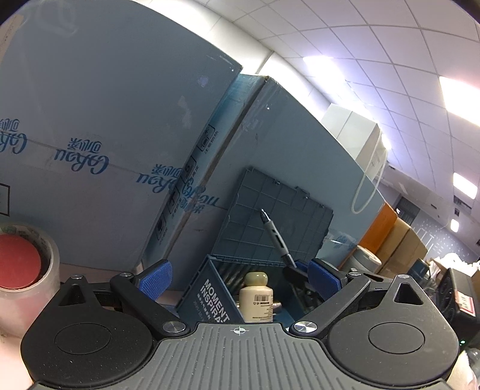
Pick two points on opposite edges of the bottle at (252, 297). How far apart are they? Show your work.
True span ≈ 3.9 cm
Edge pixels: (238, 297), (273, 297)
Span in the image = 273 − 238 = 35 px
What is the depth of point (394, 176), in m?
5.105
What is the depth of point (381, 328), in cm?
5.2
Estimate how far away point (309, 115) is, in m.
0.225
